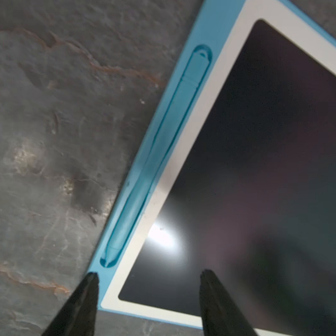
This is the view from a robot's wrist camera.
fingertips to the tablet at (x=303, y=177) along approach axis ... 0.053 m
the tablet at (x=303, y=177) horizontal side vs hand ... right
